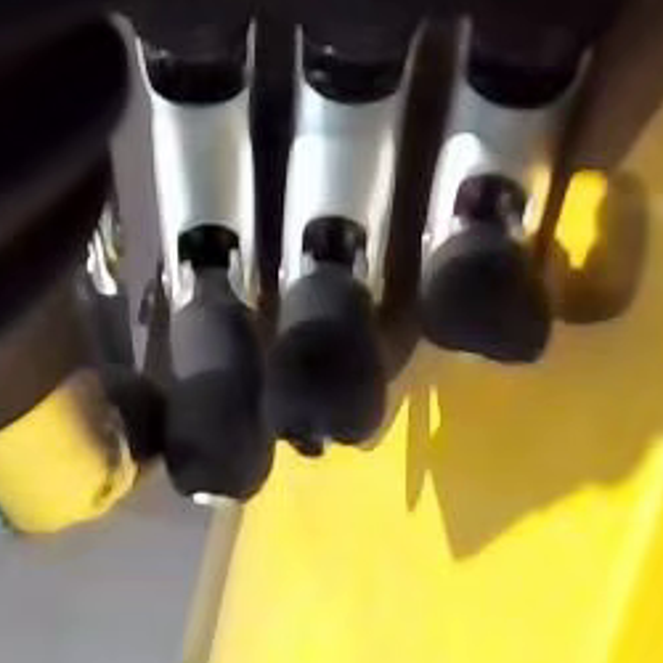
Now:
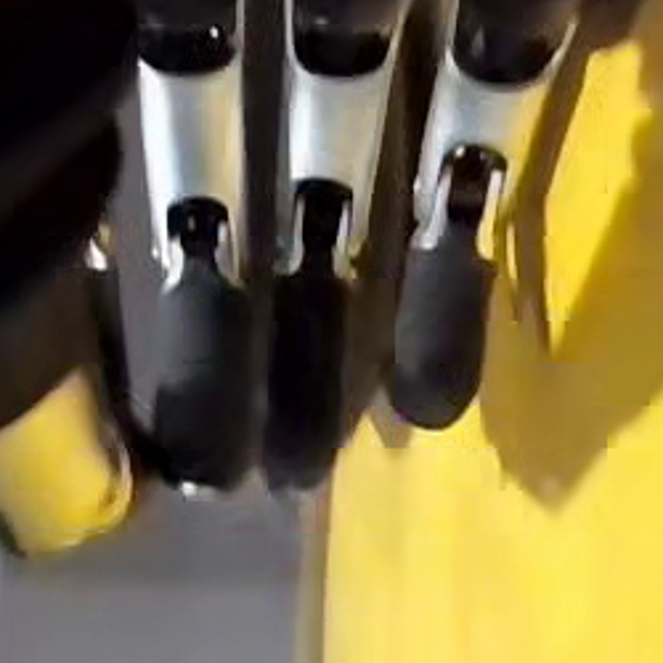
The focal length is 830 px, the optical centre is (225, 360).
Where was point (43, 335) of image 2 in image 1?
on the gripper
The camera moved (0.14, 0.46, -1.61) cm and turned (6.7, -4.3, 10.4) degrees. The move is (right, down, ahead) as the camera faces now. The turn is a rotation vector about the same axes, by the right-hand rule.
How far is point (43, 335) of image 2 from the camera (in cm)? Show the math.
Same point in image 1: it moves with the camera, so can't triangulate
Depth by eye ≈ 8.0 cm
